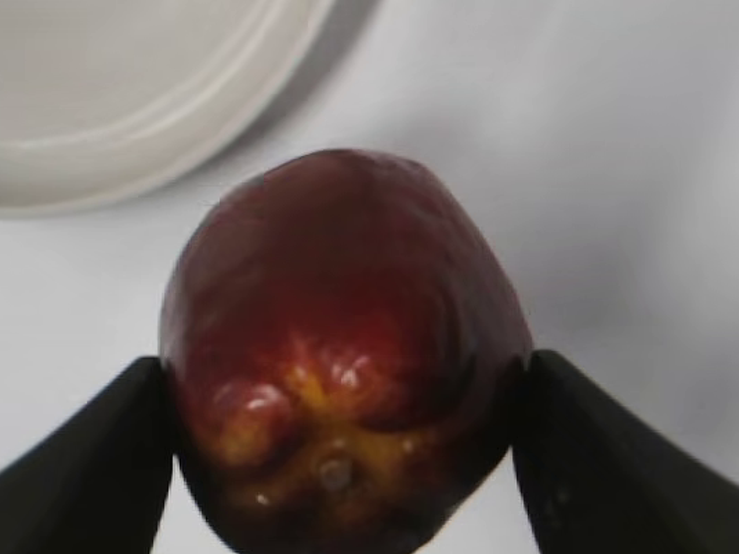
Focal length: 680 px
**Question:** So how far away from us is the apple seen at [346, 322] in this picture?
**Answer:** 0.089 m

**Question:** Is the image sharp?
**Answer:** No, the image is soft and somewhat blurry, especially in the background.

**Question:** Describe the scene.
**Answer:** A shiny, dark red apple-like fruit with yellowish patches is between two black gripper fingers. Below it is a white surface, and part of a round, off-white dish is visible in the top left corner.

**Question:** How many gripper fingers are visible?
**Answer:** Two fingers

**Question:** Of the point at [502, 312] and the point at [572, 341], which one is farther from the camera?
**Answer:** The point at [572, 341]

